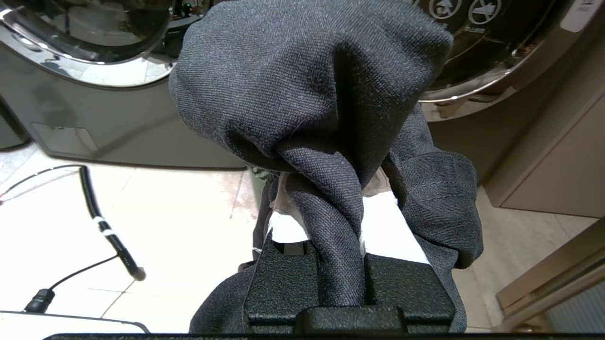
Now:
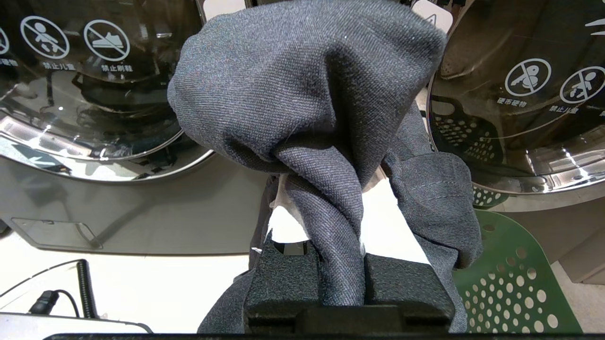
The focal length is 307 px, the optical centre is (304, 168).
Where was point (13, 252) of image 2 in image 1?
[31, 159]
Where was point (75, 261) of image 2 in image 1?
[77, 166]
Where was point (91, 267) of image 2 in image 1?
[92, 176]
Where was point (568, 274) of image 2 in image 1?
[489, 197]
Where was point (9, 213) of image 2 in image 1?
[29, 117]
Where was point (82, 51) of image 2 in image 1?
out of view
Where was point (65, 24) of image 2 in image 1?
out of view
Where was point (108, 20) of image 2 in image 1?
out of view
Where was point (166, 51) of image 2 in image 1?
out of view
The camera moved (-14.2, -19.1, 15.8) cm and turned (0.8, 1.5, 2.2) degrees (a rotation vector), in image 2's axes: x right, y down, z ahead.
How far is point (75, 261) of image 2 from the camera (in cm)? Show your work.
Same point in image 1: (77, 166)
Lens distortion: small
Without the rotation = (77, 166) rotated by (-0.8, -1.5, -2.2) degrees = (64, 179)
Disparity in y = 179 - 261 = -82 px
Pixels from centre = 179 - 168 = 11 px
Depth = (focal length * move down - pixels from centre * move ahead) / disparity = (307 * (-19.1) - 11 * 15.8) / (-82) = (-5863.7 - 173.8) / (-82) = -6037.5 / (-82) = 73.6 cm
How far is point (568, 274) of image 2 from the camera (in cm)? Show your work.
Same point in image 1: (489, 197)
Lens distortion: too large to triangulate
Estimated depth ~ 80.8 cm
